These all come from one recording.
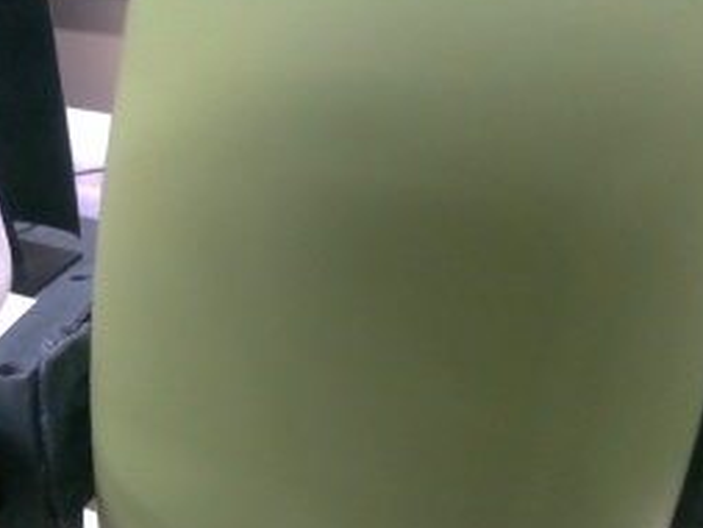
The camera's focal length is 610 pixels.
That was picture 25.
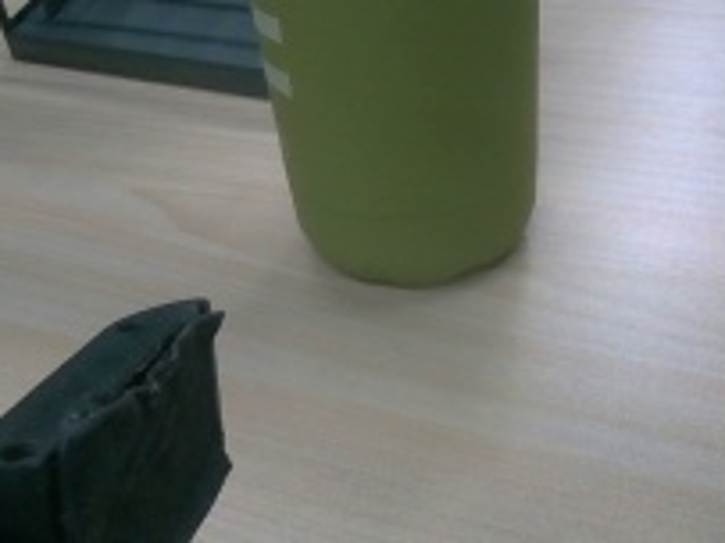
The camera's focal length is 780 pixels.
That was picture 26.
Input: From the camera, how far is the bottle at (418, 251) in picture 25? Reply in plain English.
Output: From where the picture was taken, the bottle at (418, 251) in picture 25 is about 5.2 centimetres away.
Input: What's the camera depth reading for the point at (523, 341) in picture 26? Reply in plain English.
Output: The point at (523, 341) in picture 26 sits 18.9 centimetres from the camera.
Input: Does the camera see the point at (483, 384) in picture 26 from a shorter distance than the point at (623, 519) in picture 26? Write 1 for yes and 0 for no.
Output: 0
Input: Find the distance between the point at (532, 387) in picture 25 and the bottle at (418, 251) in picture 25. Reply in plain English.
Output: Measured in 3D, the distance from the point at (532, 387) in picture 25 to the bottle at (418, 251) in picture 25 is 1.7 centimetres.
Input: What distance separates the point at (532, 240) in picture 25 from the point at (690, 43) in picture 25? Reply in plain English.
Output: Taking depth into account, the point at (532, 240) in picture 25 and the point at (690, 43) in picture 25 are 2.0 centimetres apart.
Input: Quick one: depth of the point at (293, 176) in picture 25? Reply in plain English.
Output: The estimated depth of the point at (293, 176) in picture 25 from the camera is 5.1 centimetres.
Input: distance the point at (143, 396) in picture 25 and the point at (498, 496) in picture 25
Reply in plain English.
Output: The segment joining the point at (143, 396) in picture 25 and the point at (498, 496) in picture 25 has a length of 3.7 centimetres.
